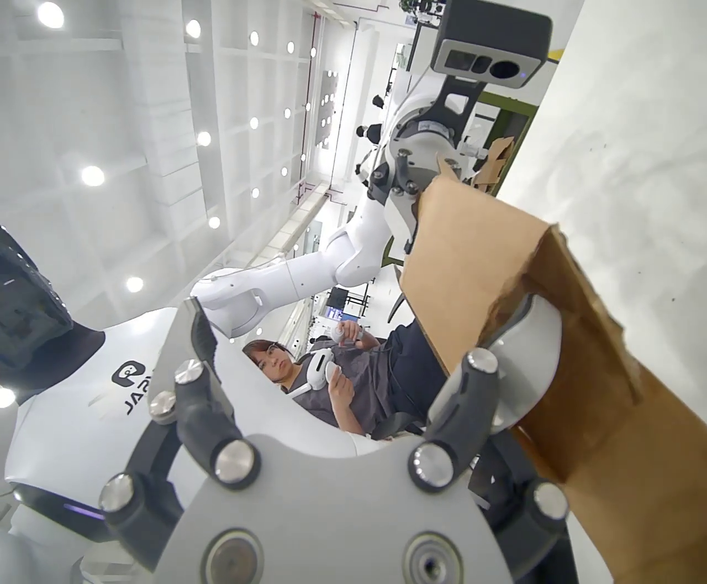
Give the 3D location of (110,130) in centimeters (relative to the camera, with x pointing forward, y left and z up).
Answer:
(349.7, 324.1, 209.6)

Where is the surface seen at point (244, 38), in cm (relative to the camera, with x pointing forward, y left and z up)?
(461.9, 177.9, 446.4)

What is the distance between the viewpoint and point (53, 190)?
310.6 cm

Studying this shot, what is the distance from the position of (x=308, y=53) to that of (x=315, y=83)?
66.6 centimetres

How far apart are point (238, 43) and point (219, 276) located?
611.5cm

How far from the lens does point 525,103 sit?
67.7 cm

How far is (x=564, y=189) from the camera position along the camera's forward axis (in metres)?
0.32

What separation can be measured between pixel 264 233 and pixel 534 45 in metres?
6.68

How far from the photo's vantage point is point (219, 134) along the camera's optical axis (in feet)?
15.43

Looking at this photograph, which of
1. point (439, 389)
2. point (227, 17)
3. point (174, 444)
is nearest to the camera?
point (174, 444)

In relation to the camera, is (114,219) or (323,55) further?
(323,55)

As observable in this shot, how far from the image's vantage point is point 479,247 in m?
0.11

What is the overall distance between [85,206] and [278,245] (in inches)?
141.44

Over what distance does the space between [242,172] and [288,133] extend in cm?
184.6

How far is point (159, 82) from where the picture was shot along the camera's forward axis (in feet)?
12.21

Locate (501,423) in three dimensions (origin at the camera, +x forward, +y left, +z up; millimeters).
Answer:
(73, -47, -42)

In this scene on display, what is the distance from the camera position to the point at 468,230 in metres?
0.12

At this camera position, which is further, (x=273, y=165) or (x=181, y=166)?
(x=273, y=165)

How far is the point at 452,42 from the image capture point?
150mm

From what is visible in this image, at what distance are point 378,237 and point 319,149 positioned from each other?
752.5cm

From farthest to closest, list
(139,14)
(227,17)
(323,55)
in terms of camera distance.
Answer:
(323,55), (227,17), (139,14)

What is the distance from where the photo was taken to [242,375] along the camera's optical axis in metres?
0.39

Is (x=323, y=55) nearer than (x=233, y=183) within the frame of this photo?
No
